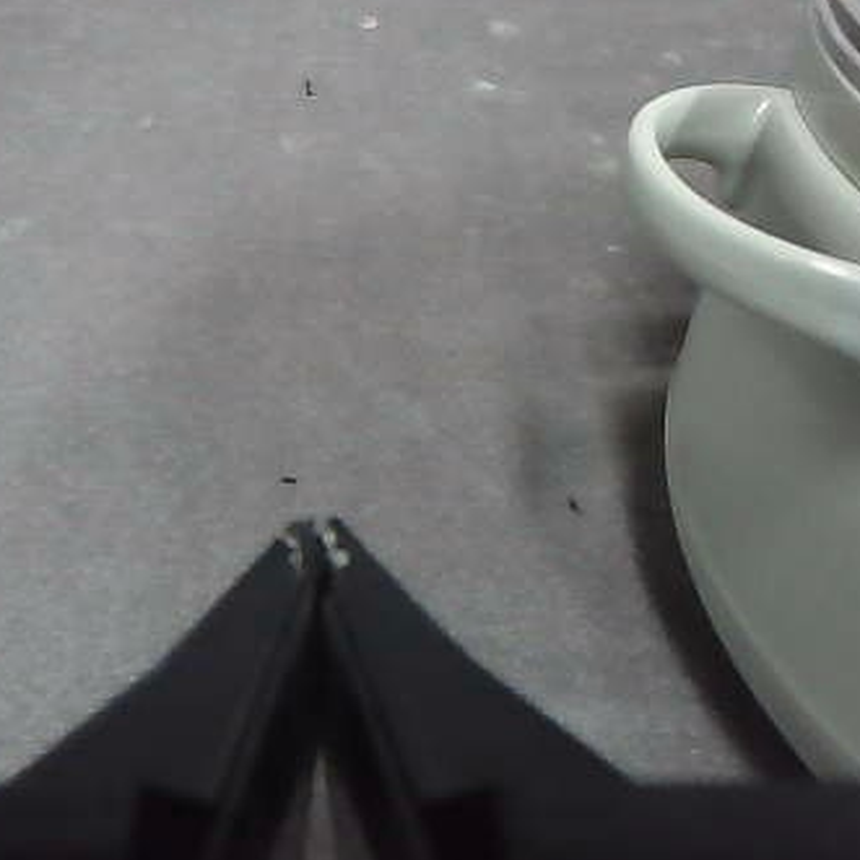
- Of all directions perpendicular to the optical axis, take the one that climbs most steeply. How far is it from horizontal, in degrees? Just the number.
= 50
